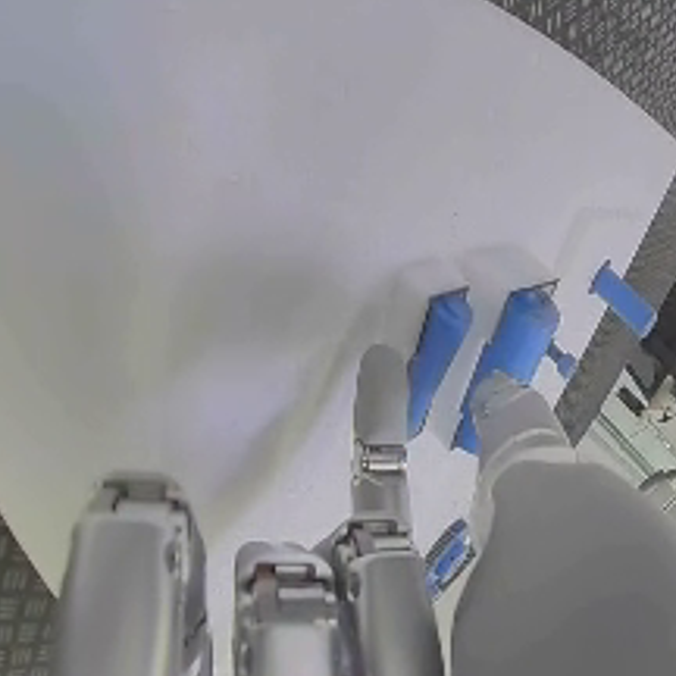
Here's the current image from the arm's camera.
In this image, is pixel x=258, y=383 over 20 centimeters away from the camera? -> No.
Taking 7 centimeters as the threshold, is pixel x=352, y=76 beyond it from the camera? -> Yes.
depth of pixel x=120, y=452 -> 9.2 centimeters.
